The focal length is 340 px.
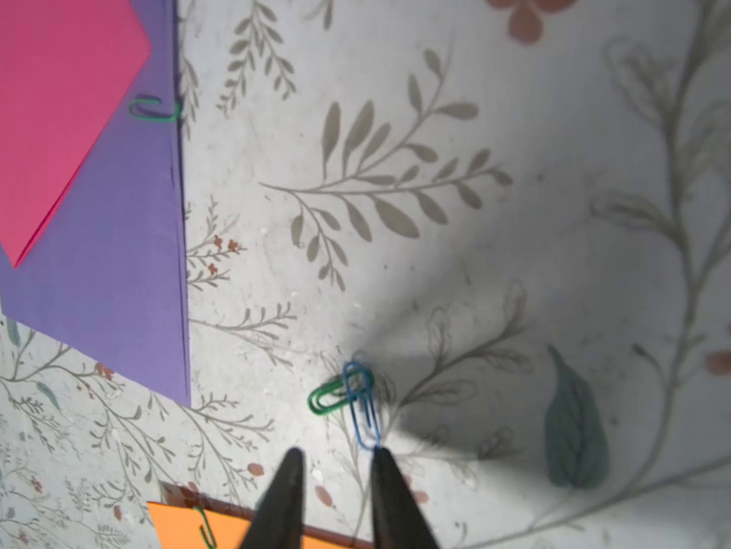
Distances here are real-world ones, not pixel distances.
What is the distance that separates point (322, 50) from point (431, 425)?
9.9 centimetres

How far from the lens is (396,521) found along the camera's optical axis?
2.69 inches

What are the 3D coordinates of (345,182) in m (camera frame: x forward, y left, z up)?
(0.093, 0.006, 0.023)

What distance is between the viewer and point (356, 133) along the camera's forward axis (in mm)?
89

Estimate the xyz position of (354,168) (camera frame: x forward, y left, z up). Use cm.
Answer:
(9.1, 0.3, 2.6)

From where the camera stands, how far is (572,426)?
0.281 feet

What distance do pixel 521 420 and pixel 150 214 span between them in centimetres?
13.7

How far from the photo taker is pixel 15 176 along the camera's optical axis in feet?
0.495

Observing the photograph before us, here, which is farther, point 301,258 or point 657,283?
point 301,258

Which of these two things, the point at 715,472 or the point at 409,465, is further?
the point at 409,465

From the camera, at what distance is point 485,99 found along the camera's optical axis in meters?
0.077

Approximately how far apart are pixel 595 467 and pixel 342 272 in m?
0.077

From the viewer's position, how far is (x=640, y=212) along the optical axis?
72 mm

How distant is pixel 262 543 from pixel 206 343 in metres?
0.081

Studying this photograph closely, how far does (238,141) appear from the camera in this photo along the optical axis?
102mm

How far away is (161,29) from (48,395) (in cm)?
20.5

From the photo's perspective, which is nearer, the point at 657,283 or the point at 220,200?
the point at 657,283

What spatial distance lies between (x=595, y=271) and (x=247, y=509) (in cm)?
15.0

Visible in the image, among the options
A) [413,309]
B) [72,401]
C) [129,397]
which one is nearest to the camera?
[413,309]

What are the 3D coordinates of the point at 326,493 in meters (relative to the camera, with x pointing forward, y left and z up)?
(0.121, 0.014, -0.072)

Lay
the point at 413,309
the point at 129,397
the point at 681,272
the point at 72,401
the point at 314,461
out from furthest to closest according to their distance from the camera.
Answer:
1. the point at 72,401
2. the point at 129,397
3. the point at 314,461
4. the point at 413,309
5. the point at 681,272

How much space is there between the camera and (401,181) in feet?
0.286

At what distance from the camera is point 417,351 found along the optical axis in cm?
9.6
